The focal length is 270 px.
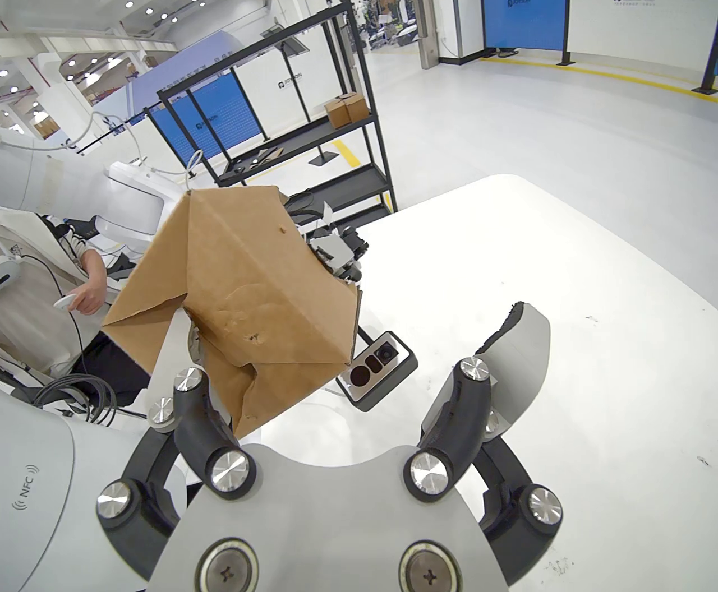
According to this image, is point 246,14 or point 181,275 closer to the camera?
point 181,275

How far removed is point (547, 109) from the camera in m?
2.012

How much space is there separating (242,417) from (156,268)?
76 mm

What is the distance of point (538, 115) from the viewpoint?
1.995m

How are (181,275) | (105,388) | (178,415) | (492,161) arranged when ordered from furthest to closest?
(492,161) → (105,388) → (181,275) → (178,415)

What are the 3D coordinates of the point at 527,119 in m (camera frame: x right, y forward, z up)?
(1.482, 2.000, 1.378)

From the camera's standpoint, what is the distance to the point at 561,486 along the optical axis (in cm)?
23.6

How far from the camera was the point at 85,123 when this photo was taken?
3.150 m

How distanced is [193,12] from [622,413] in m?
6.277

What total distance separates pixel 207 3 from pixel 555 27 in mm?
4779

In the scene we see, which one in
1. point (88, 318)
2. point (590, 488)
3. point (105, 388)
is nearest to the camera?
point (590, 488)

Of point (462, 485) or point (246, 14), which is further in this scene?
point (246, 14)

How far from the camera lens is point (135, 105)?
11.408 ft

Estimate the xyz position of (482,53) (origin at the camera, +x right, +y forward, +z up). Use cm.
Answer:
(190.6, 334.9, 323.3)

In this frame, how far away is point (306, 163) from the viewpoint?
9.651 feet

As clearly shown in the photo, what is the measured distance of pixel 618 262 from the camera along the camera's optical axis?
35.2cm

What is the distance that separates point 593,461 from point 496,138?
7.867ft

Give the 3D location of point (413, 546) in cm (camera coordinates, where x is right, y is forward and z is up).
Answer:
(1.4, 5.0, -4.9)

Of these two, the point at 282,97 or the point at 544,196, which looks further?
the point at 282,97

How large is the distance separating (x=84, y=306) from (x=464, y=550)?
1005mm

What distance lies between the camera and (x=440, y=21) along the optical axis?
3.268 meters

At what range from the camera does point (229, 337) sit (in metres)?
0.117

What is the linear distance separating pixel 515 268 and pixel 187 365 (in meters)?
0.458
